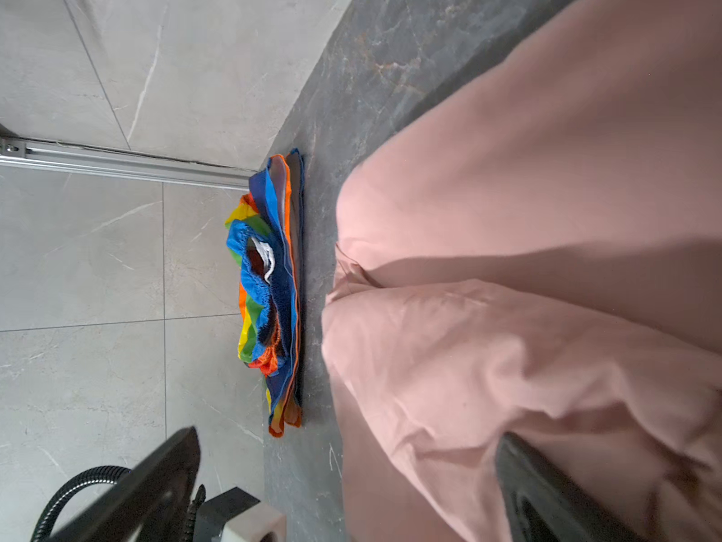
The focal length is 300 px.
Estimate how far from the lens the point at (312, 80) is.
I'd estimate 32.7 cm.

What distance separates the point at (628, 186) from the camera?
It's about 9.7 cm away.

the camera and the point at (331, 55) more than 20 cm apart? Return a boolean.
True

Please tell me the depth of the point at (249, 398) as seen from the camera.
Close to 67.3 cm.

